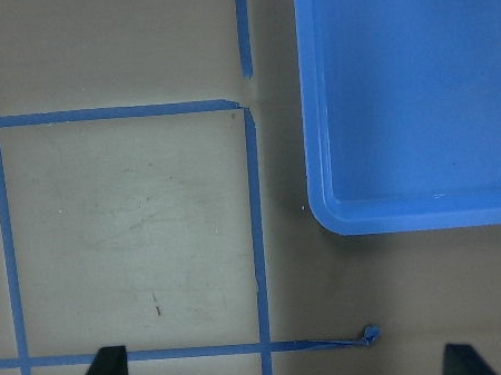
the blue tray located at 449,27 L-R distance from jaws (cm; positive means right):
+16.9
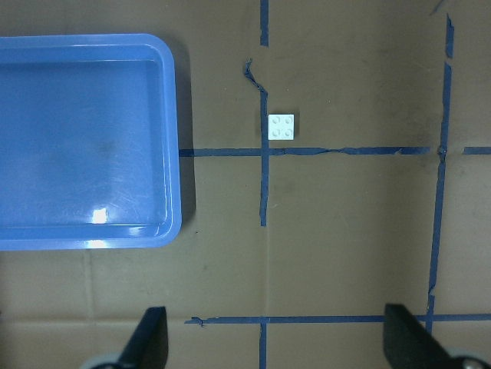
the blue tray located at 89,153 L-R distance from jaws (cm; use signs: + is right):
-22.4
